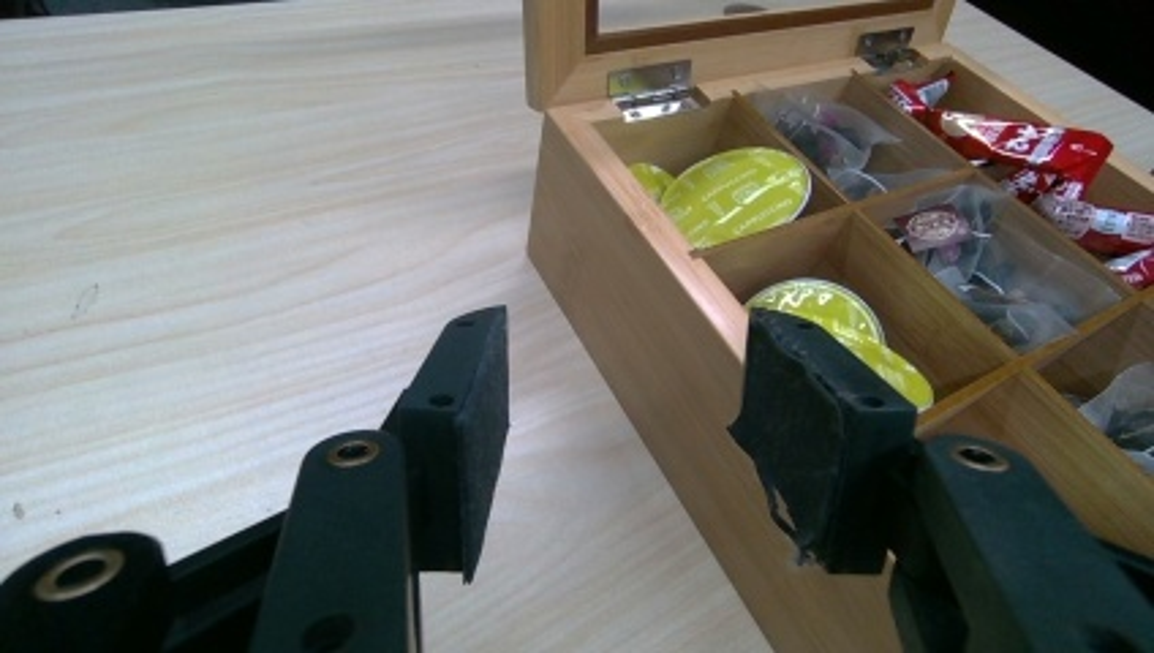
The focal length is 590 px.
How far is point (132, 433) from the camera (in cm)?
19.2
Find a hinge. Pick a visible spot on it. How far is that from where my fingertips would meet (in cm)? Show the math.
Where the fingertips would meet: at (627, 365), depth ≈ 11.4 cm
Hinge: at (654, 91), depth ≈ 22.7 cm
Forward = object depth - fingertip depth = 22.7 - 11.4 = 11.3 cm
Right of the fingertips ≈ 2.0 cm
Down from the fingertips ≈ -9.8 cm
Distance = √(forward² + right² + down²) = √(11.3² + 2.0² + (-9.8)²) = 15.1 cm
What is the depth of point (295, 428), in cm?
20.2
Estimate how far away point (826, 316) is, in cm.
19.0
